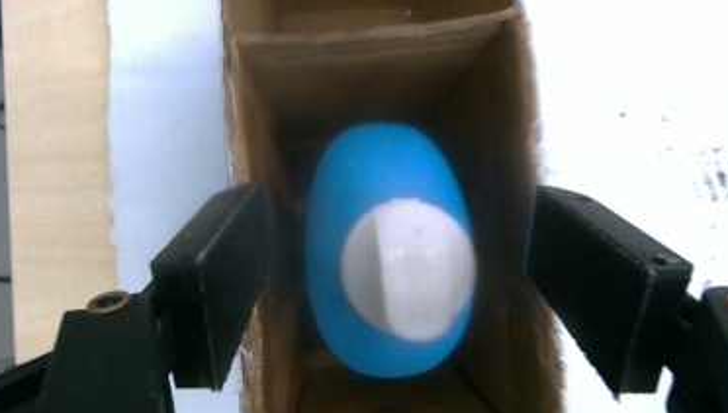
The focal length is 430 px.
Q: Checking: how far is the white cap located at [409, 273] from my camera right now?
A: 96 millimetres
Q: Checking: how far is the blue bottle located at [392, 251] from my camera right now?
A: 97 millimetres
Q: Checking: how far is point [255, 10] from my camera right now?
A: 184 millimetres
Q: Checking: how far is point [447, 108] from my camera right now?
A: 202 millimetres
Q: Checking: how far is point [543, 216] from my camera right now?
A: 97 millimetres
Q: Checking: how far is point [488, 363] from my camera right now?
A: 184 millimetres
